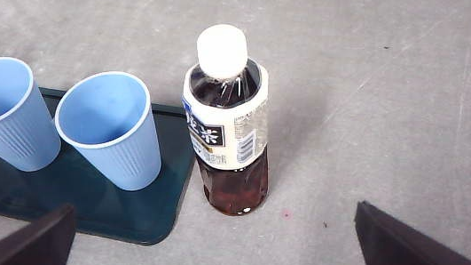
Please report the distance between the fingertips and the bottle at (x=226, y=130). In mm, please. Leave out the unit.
149

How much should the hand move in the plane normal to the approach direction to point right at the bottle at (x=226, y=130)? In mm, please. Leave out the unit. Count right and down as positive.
(7, 32)

